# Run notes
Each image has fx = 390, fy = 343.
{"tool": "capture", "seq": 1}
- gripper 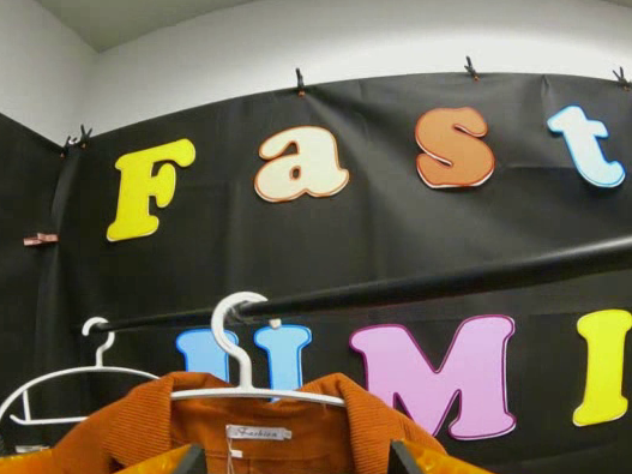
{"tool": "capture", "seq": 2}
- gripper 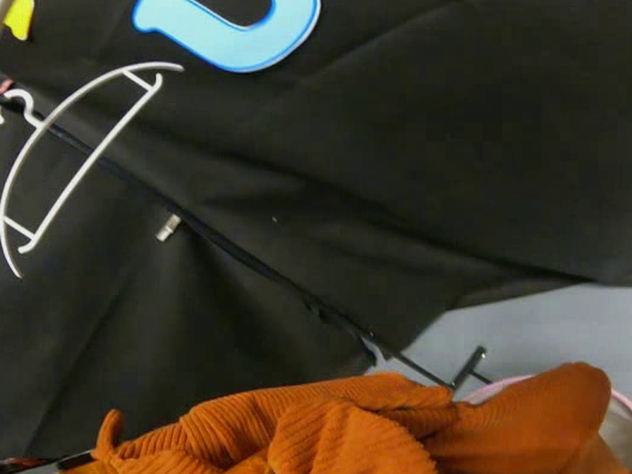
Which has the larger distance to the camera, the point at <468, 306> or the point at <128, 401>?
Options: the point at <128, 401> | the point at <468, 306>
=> the point at <468, 306>
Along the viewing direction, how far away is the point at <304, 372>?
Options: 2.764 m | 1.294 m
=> 1.294 m
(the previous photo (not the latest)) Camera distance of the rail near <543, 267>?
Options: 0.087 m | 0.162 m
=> 0.162 m
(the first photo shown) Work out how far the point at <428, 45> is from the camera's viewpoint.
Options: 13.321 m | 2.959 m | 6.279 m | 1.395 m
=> 1.395 m
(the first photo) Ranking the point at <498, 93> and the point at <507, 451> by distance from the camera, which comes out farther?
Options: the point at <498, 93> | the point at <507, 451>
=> the point at <498, 93>
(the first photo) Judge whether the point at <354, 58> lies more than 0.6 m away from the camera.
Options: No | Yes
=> Yes
